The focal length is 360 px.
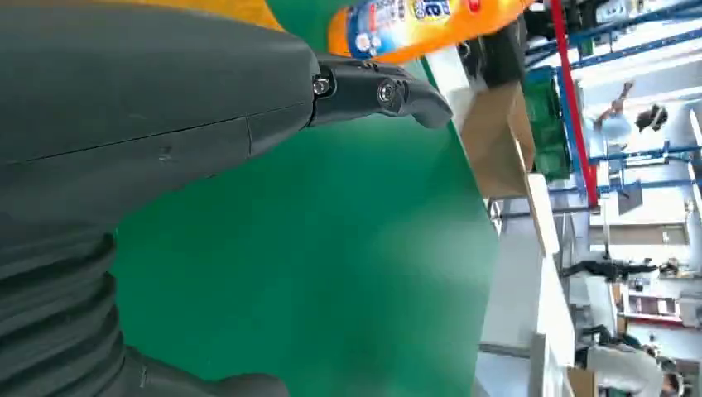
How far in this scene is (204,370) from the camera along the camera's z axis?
10.56 inches

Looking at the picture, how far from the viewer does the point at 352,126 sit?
500 mm

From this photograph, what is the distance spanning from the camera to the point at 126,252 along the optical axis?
0.781 feet

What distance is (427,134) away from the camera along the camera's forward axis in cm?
70.6
